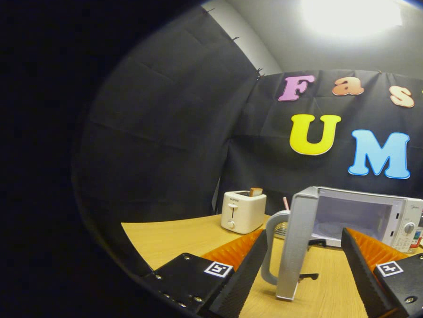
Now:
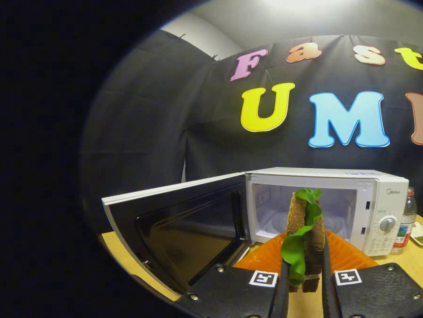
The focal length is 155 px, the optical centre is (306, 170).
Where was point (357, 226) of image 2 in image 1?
[389, 230]
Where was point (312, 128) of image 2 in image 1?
[352, 159]
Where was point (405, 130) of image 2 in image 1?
[422, 166]
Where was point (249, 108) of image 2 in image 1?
[298, 132]
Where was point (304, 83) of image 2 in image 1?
[348, 117]
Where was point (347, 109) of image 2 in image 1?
[381, 146]
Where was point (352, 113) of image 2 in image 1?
[385, 150]
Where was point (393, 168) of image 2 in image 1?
[411, 194]
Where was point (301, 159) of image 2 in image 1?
[340, 183]
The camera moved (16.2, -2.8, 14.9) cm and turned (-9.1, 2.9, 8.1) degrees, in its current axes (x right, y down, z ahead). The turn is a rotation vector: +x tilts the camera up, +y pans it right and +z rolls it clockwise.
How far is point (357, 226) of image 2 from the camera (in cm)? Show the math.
In image 1: (389, 230)
Lens distortion: too large to triangulate
Depth by eye: about 33.7 cm
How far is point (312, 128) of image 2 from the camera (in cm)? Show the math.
In image 1: (352, 159)
Lens distortion: too large to triangulate
Depth by eye: about 65.7 cm
